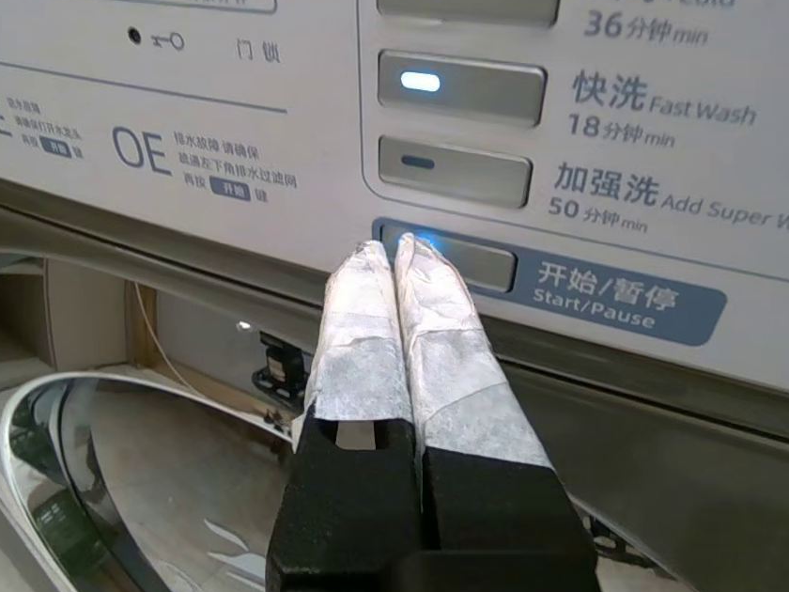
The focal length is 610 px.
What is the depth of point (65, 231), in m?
0.20
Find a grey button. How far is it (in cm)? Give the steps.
Position in the image: (455, 171)
Edges: (379, 160), (527, 184)
Size in the image = sqrt((527 - 379)^2 + (184 - 160)^2) = 150 px
Real size ≈ 3.1 cm
Depth = focal length * real size / size in the image = 610 * 3.1 / 150 = 12.6 cm
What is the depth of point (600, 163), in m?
0.11
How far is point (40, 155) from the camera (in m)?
0.18
